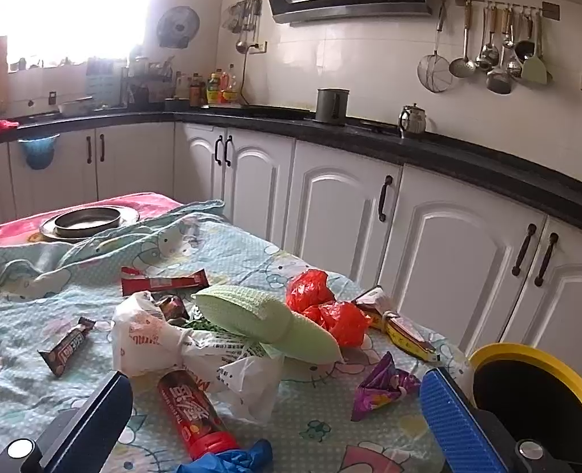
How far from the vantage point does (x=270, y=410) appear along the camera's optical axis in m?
0.246

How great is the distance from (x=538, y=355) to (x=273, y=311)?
0.488 metres

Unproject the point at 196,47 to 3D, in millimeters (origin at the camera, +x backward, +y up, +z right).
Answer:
(-2082, 1297, -608)

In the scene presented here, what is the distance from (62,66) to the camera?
154.8 cm

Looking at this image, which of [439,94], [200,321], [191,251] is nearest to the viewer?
[200,321]

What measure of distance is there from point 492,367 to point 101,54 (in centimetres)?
231.1

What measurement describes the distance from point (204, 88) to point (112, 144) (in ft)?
2.778

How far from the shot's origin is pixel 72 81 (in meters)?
1.622

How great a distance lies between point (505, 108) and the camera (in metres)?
1.097

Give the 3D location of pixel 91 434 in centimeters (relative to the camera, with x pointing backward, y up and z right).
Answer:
(-7.0, -5.0, -5.2)

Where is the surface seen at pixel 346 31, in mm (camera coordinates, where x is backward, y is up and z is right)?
(-1508, 1013, 279)

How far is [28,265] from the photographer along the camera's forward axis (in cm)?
37.3

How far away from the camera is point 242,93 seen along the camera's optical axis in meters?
2.098

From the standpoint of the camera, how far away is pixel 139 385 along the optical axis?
0.863ft

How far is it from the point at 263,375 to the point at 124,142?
5.186ft

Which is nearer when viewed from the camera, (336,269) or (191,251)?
(191,251)

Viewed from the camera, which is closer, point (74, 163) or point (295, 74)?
point (74, 163)

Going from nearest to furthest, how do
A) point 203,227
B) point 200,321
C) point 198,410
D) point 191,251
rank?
point 198,410, point 200,321, point 191,251, point 203,227

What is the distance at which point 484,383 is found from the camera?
0.465 m

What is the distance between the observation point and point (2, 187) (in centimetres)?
112.0

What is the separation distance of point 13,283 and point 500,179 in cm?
91.6

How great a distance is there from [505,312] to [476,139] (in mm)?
772

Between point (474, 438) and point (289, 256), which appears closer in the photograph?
point (474, 438)
